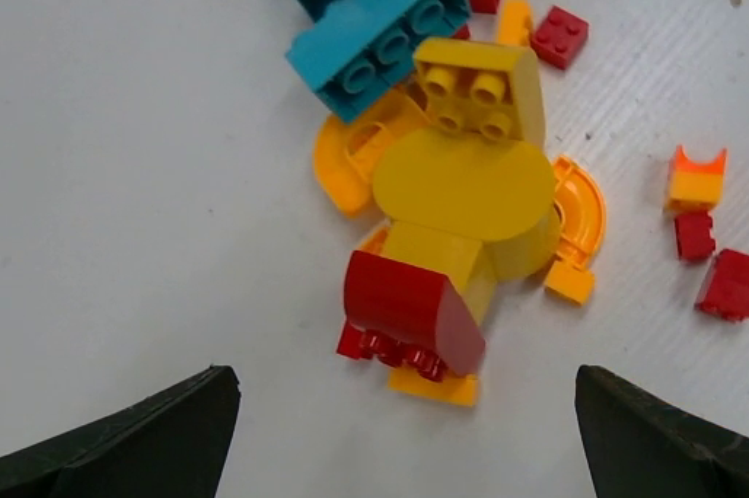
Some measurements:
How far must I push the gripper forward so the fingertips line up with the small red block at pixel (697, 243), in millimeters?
approx. 62 mm
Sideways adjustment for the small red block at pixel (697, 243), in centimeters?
right 10.1 cm
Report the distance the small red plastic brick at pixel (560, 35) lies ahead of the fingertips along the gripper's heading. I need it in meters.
approx. 0.133 m
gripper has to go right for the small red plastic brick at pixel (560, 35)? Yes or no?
yes
